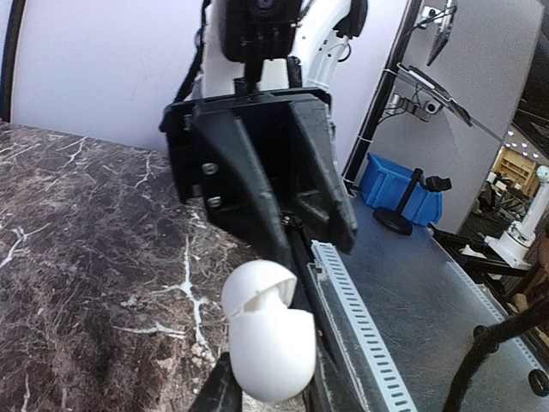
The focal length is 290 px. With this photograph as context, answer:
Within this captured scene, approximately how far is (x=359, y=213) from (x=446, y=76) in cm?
65.9

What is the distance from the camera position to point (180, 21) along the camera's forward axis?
578mm

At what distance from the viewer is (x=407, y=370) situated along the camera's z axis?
0.934ft

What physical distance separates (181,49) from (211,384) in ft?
2.34

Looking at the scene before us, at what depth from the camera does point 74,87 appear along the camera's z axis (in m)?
0.60

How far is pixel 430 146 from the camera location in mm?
1006

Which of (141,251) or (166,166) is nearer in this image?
(141,251)

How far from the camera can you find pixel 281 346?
66 millimetres

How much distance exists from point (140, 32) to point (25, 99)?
0.39 m

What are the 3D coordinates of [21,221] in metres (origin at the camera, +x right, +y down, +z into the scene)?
(-0.325, 0.018, 0.295)

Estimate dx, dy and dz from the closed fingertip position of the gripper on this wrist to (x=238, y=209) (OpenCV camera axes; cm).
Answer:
(-1.8, -5.3, 6.4)

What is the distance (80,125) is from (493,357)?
102.2 centimetres

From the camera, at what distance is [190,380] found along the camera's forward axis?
0.710 feet

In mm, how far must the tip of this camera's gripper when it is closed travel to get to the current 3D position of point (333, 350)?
235

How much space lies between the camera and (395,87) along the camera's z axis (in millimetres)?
763

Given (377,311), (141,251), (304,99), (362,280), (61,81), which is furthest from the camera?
(61,81)

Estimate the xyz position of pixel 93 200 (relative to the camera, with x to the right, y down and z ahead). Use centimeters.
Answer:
(-26.7, -1.0, 39.7)

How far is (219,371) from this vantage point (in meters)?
0.07

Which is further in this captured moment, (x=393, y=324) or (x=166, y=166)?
(x=166, y=166)

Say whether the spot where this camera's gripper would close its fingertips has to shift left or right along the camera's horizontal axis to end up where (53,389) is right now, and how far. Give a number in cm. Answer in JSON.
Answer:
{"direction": "left", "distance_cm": 16.9}

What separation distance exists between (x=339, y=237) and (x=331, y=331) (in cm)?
23.7

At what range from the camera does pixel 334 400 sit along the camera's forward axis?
0.06 m

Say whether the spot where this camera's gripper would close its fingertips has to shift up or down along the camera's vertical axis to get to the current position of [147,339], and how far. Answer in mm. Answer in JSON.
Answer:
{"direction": "down", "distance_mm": 68}

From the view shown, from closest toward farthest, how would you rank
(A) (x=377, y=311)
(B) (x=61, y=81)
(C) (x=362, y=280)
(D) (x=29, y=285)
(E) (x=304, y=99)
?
(E) (x=304, y=99) → (D) (x=29, y=285) → (A) (x=377, y=311) → (C) (x=362, y=280) → (B) (x=61, y=81)

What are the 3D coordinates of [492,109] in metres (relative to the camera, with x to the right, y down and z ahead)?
(0.964, -0.418, 0.954)

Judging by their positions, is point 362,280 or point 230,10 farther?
point 362,280

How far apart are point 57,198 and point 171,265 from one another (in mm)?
218
